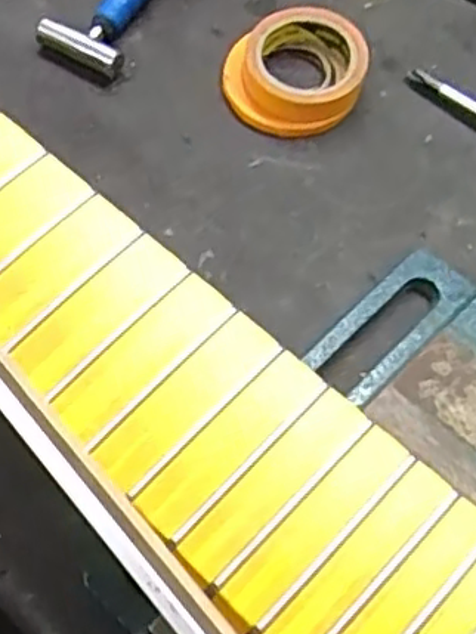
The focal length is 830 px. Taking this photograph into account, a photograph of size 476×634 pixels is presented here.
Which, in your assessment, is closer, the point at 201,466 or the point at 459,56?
the point at 201,466

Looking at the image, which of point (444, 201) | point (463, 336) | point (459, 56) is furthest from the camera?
point (459, 56)

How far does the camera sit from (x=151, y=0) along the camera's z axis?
39.3cm

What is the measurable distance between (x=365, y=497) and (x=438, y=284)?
0.419ft

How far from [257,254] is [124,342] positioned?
11.0cm

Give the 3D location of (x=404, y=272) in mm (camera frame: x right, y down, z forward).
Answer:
(64, -17, 332)

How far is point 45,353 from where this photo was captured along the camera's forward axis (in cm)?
24.0

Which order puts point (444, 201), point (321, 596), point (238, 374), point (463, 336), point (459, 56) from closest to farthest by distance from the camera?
point (321, 596)
point (238, 374)
point (463, 336)
point (444, 201)
point (459, 56)

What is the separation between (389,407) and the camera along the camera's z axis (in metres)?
0.26

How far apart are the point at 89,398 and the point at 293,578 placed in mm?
75

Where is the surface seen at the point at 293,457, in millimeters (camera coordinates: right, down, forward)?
(15, 39, 233)

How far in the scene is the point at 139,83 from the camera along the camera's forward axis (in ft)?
1.22

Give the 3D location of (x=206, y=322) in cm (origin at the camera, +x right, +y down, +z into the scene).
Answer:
(-1.0, 0.2, 24.8)

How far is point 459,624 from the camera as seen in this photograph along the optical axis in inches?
8.51

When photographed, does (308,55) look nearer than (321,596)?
No

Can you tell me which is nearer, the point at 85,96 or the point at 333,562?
the point at 333,562

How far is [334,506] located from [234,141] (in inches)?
7.29

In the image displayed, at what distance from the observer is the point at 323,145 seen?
0.37 metres

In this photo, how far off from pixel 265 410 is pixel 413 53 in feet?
0.75

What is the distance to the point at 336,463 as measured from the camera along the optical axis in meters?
0.23

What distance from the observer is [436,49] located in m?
0.40

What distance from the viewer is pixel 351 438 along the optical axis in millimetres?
236

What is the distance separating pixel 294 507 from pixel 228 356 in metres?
0.05
